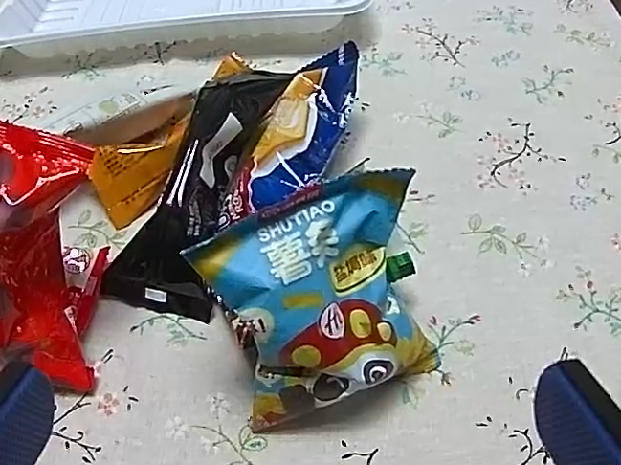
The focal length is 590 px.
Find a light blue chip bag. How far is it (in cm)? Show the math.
Pixel: (324, 300)
Endpoints: (295, 199), (368, 389)
Span in the image = sqrt((368 - 295)^2 + (389 - 199)^2) = 204 px
Physical span ≈ 7.0 cm
Distance from the camera = focal length * physical span / span in the image = 590 * 7.0 / 204 = 20.2 cm
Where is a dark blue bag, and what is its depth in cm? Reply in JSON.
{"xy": [300, 133], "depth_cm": 27.9}
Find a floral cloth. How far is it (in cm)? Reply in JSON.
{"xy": [530, 147], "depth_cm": 31.3}
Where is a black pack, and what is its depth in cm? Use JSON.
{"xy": [210, 176], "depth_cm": 26.6}
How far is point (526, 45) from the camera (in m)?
0.377
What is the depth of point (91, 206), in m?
0.296
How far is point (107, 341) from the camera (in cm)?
24.6
